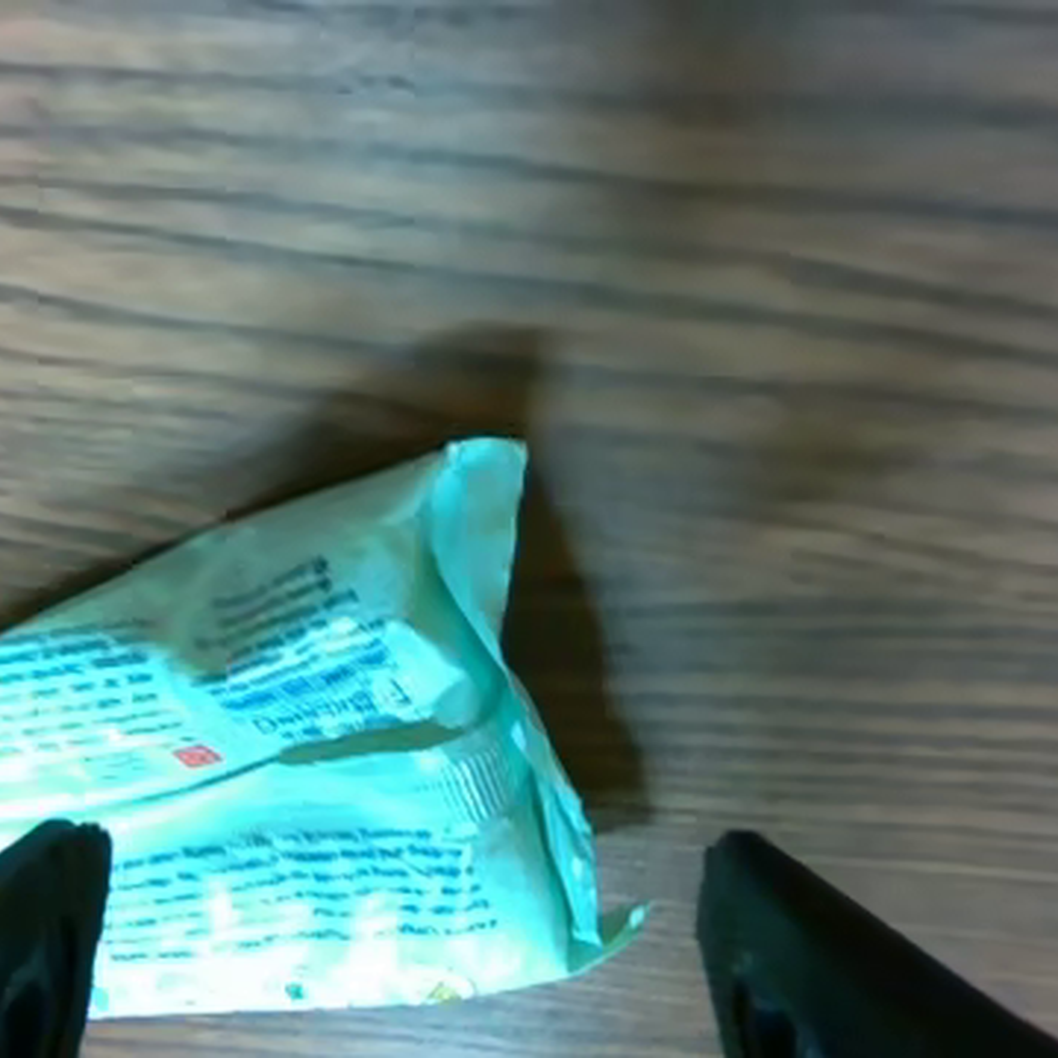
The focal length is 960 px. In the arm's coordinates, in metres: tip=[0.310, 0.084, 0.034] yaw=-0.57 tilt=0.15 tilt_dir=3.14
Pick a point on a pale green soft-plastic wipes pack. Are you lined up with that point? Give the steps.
Pale green soft-plastic wipes pack: pixel (260, 706)
Where the gripper would land: (428, 729)
Gap right in the picture ≈ -0.022 m
Gap up in the picture ≈ 0.000 m
Picture right, in the arm's axes = (cos(yaw), sin(yaw)) = (cos(-0.57), sin(-0.57)) = (0.842, -0.540)
Picture up, in the arm's axes = (-sin(yaw), cos(yaw)) = (0.540, 0.842)
Move = gap right × picture right + gap up × picture up = -0.022 × (0.842, -0.540) + 0.000 × (0.540, 0.842) = (-0.019, 0.012) m
New position = tip + move = (0.310, 0.084) + (-0.019, 0.012) = (0.291, 0.096) m
Distance to move = √((-0.019)² + 0.012²) = 0.022 m
Lined up (within 0.02 m)? 0.022 ≥ 0.02, so no
